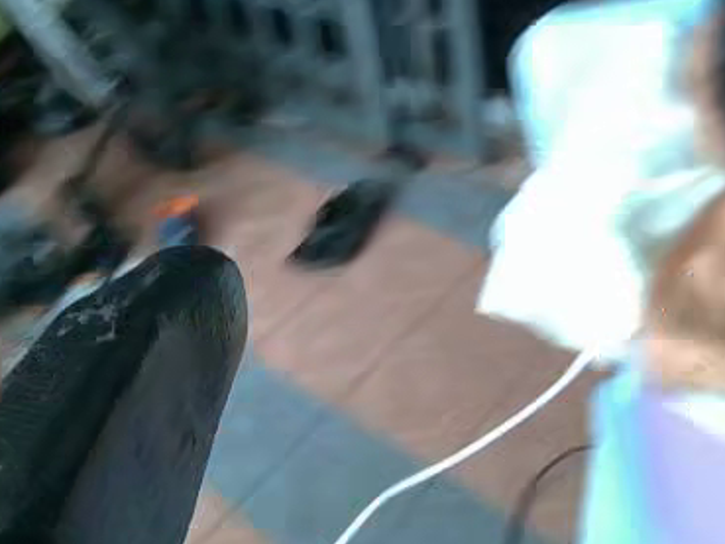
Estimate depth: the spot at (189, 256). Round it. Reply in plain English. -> From where the picture was taken, the spot at (189, 256) is about 0.09 m away.
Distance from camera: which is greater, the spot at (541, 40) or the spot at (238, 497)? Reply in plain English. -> In this photo, of the spot at (541, 40) and the spot at (238, 497), the more distant one is the spot at (238, 497).
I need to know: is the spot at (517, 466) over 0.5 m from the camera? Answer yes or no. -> yes
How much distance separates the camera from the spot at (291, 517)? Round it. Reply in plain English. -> The distance between the camera and the spot at (291, 517) comes out to 1.00 m.
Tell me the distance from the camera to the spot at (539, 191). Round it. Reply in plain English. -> The estimated depth of the spot at (539, 191) from the camera is 0.45 m.
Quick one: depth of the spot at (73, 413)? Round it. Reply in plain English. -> Relative to the camera, the spot at (73, 413) sits at a depth of 0.07 m.
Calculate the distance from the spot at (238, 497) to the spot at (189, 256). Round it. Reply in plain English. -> The distance from the spot at (238, 497) to the spot at (189, 256) is 0.99 m.
